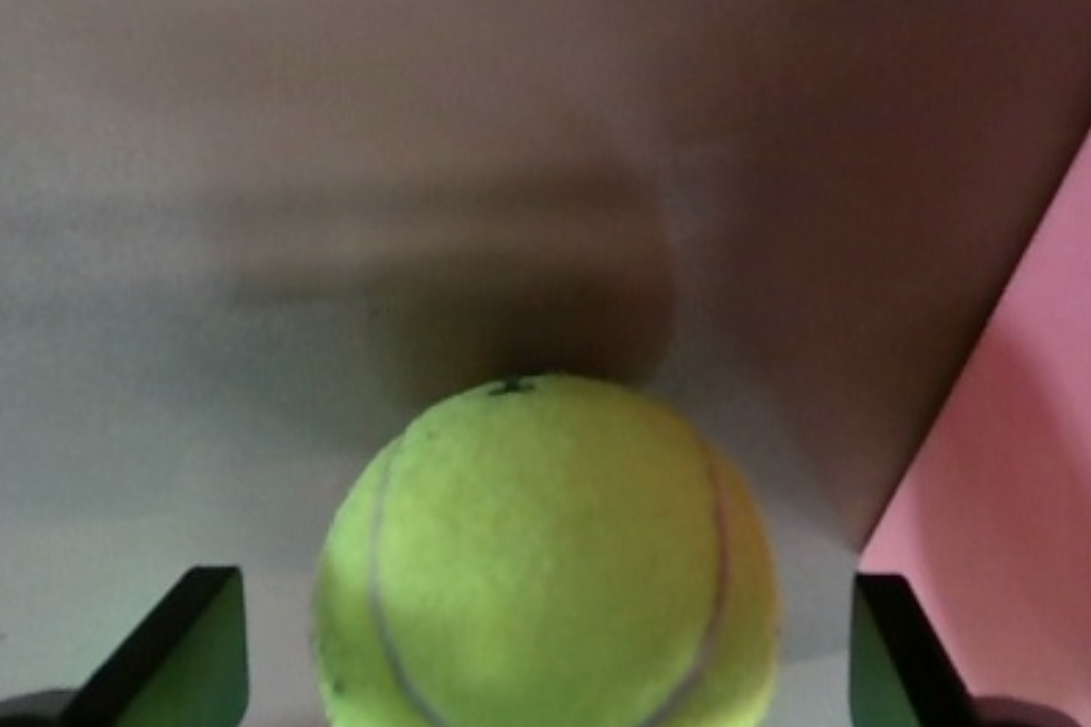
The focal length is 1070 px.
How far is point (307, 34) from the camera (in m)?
0.106
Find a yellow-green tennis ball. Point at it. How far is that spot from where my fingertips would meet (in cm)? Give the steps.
Where the fingertips would meet: pixel (557, 601), depth ≈ 16.4 cm
Yellow-green tennis ball: pixel (545, 587), depth ≈ 12.3 cm
Ahead = object depth - fingertip depth = 12.3 - 16.4 = -4.1 cm
Right of the fingertips ≈ 0.1 cm
Down from the fingertips ≈ -1.7 cm
Distance = √(ahead² + right² + down²) = √((-4.1)² + 0.1² + (-1.7)²) = 4.4 cm
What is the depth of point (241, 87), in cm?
11.0
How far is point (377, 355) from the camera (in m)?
0.147
